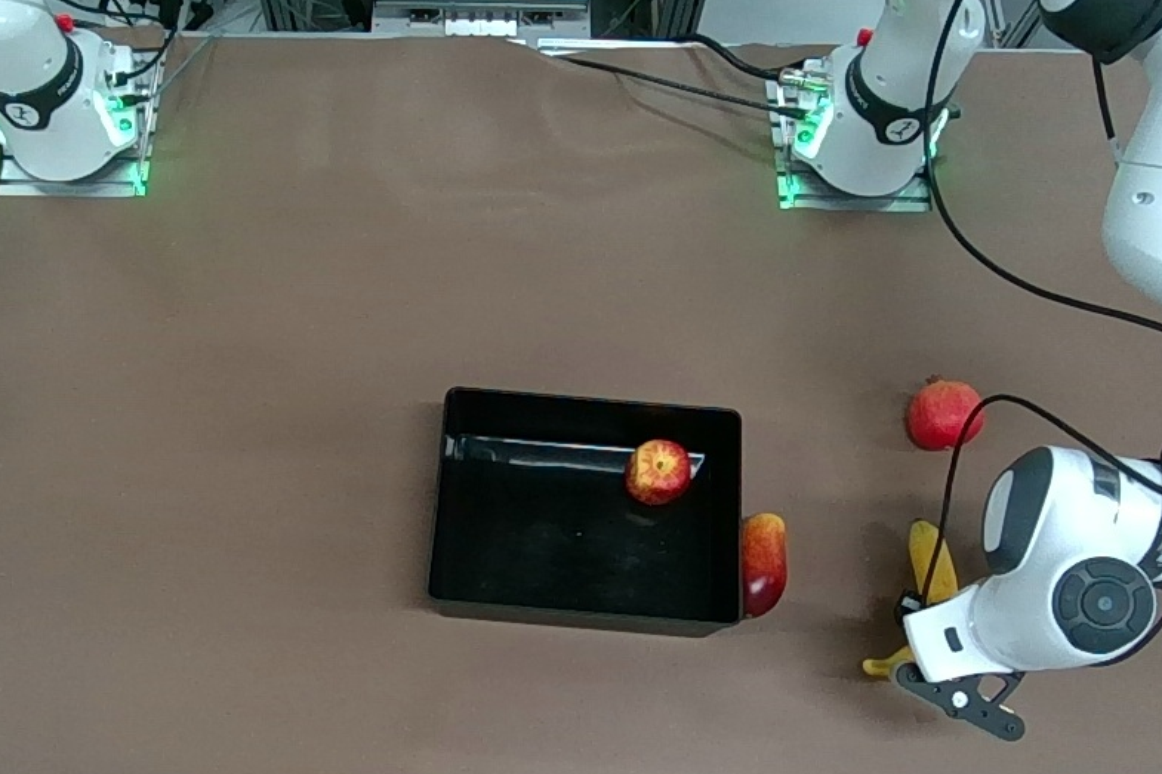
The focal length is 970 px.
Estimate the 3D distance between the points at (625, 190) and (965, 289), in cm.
44.5
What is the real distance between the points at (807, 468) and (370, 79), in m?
0.773
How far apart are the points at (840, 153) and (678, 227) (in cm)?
21.9
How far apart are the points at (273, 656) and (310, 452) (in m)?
0.246
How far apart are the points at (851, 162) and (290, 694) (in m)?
0.948
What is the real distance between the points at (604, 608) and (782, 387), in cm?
35.7
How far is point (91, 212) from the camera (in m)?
1.249
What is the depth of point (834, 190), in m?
1.264
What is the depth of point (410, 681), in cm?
105.5
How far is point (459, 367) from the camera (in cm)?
117.7
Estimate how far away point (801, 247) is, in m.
1.229
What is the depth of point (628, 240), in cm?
123.4
